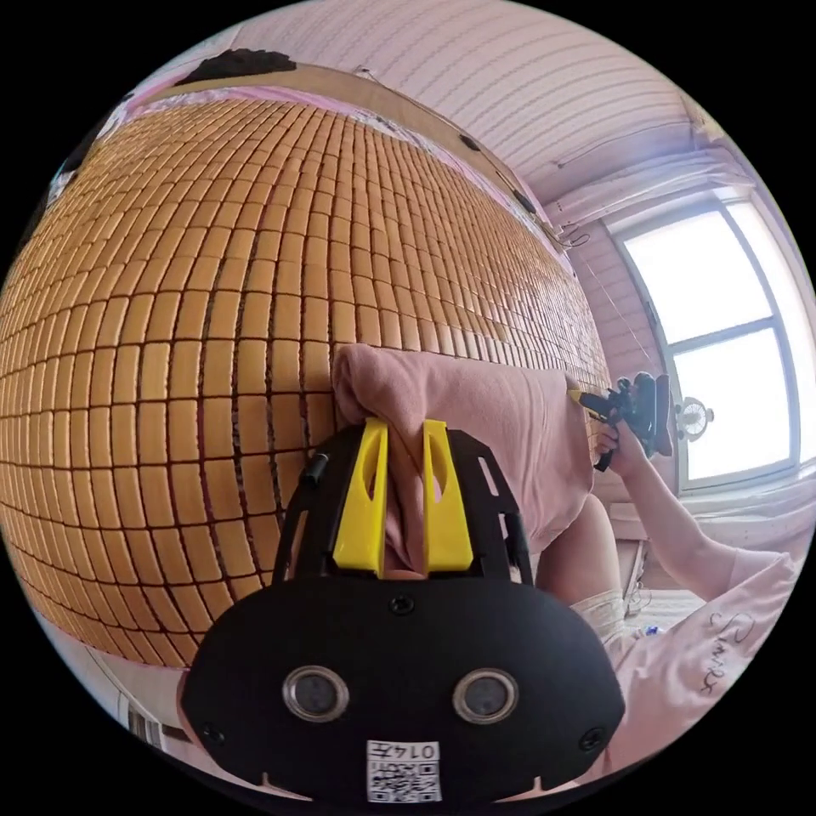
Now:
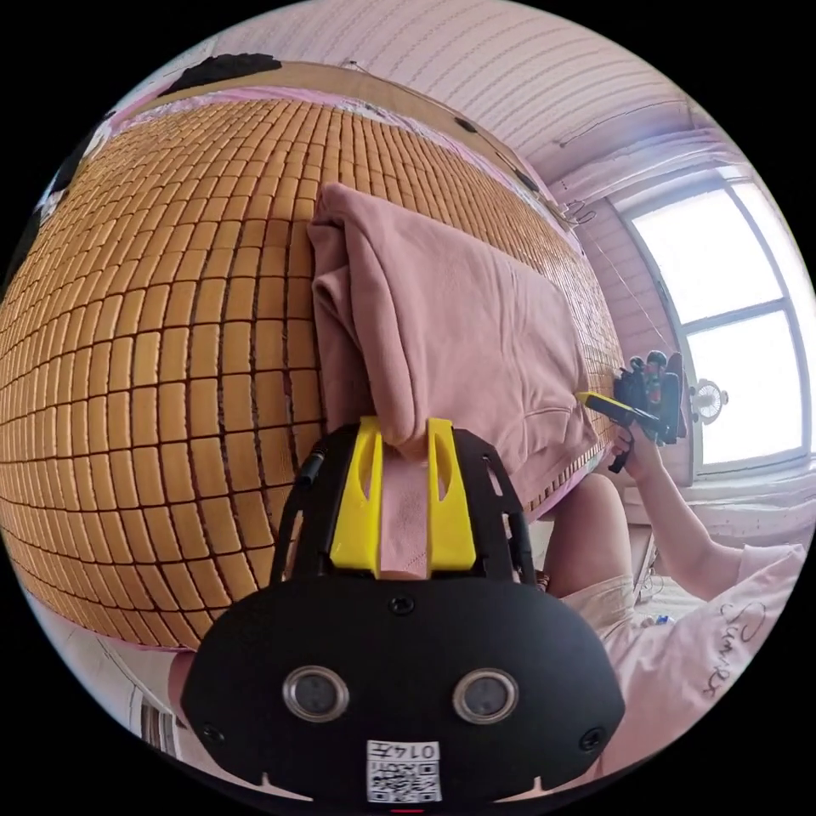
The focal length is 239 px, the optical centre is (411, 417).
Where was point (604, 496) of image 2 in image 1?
[592, 514]
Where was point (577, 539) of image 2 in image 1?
[566, 553]
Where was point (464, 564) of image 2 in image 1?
on the gripper
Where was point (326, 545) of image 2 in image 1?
on the gripper
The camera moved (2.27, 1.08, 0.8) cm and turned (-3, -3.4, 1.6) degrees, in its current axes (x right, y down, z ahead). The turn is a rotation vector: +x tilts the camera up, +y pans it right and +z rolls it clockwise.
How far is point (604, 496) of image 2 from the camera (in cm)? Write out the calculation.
In image 1: (592, 514)
Lens distortion: too large to triangulate
Depth ~ 46.0 cm
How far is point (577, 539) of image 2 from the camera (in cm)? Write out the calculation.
In image 1: (566, 553)
Lens distortion: too large to triangulate
Depth ~ 42.5 cm
